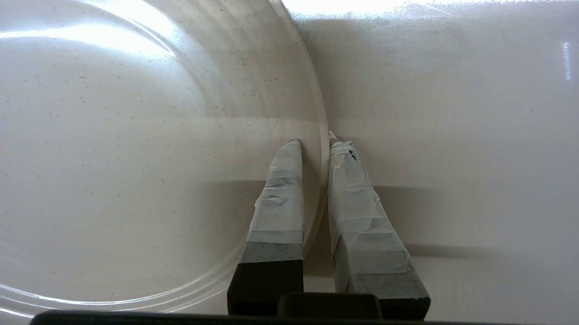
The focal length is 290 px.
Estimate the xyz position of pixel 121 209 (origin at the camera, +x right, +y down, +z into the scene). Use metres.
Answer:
(-0.095, 0.025, 0.162)

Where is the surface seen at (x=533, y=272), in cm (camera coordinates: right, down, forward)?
(11.4, 5.1, 13.5)

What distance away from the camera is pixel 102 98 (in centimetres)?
15.5

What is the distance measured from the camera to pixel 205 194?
0.528 feet

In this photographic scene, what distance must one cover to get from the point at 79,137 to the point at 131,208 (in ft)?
0.16

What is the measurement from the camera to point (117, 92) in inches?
6.15

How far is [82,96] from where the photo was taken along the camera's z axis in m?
0.15

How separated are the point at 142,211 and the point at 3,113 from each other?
0.09m

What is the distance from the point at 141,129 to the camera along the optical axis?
0.16 m

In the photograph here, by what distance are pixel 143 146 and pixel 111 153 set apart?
1.8 cm

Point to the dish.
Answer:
(135, 158)

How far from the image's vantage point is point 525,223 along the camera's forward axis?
0.13m

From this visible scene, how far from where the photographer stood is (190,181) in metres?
0.17

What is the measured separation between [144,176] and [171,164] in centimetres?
1.6

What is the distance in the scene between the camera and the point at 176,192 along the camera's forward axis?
16.6 centimetres
